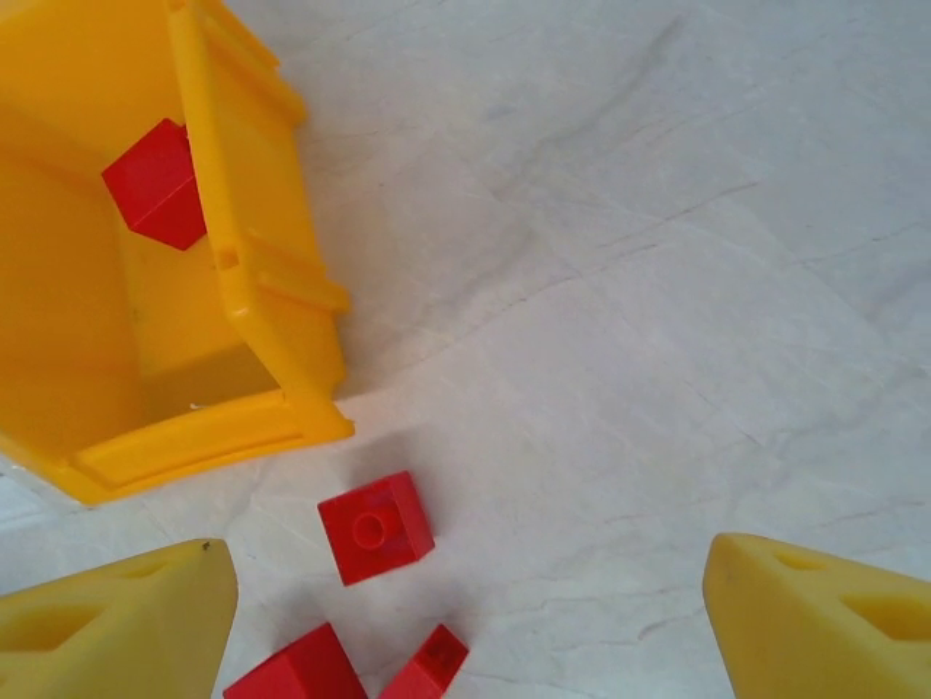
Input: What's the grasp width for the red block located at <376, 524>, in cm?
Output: approximately 3.6 centimeters
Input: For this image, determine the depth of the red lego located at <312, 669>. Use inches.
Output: approximately 8.2 inches
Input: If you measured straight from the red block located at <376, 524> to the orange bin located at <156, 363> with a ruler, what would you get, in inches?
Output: approximately 5.2 inches
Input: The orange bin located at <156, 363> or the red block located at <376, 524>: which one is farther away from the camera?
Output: the orange bin
